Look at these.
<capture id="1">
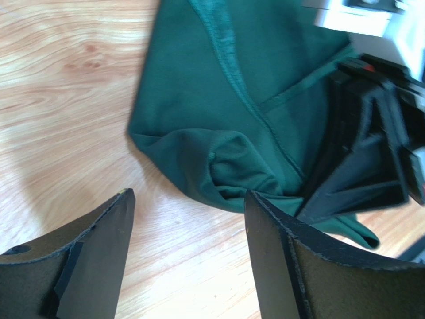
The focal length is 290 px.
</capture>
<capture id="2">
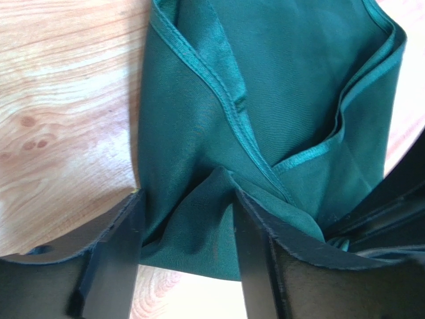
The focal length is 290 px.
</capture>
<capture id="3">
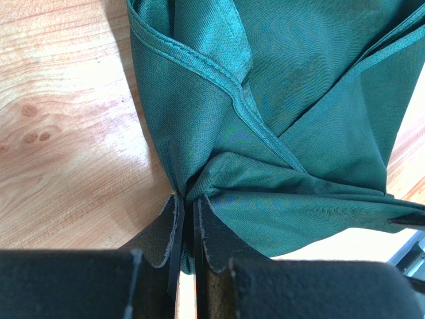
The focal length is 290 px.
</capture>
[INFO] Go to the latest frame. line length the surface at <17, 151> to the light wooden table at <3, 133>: 9 mm
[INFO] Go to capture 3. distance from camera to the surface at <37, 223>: 118 mm
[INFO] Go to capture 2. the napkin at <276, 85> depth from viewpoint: 198 mm
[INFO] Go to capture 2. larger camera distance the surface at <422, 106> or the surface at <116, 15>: the surface at <422, 106>
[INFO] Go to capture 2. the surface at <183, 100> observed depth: 152 mm
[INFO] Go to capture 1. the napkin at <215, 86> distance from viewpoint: 228 mm
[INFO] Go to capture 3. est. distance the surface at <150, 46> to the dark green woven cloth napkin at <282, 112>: 94 mm
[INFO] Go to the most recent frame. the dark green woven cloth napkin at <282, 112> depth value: 180 mm
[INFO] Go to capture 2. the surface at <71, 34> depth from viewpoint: 132 mm
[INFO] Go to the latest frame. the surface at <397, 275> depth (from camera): 34 mm
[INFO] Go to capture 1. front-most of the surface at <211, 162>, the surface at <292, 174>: the surface at <211, 162>
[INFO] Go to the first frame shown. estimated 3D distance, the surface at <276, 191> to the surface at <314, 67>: 126 mm
